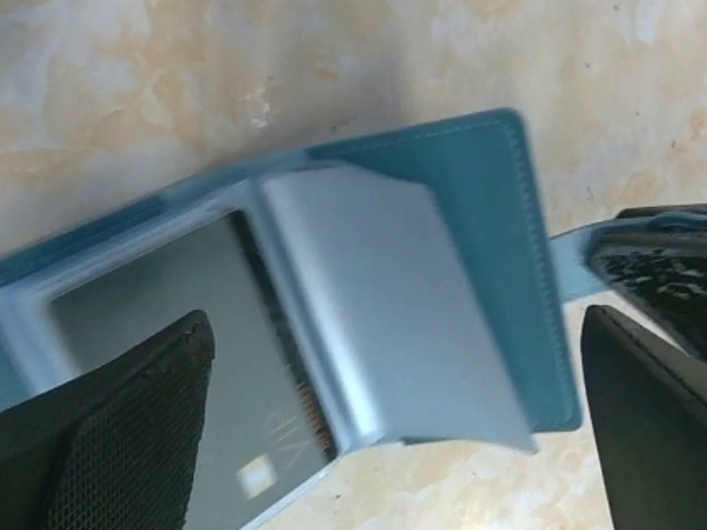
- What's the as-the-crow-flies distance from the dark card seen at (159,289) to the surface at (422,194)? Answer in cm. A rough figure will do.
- Roughly 7 centimeters
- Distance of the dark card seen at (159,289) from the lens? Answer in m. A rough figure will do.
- Roughly 0.19 meters
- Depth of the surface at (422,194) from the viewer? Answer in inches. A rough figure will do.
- Roughly 7 inches
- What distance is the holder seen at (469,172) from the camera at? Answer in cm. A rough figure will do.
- Roughly 18 centimeters
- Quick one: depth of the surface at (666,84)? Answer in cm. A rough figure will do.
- Roughly 29 centimeters
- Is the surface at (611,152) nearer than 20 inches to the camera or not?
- Yes
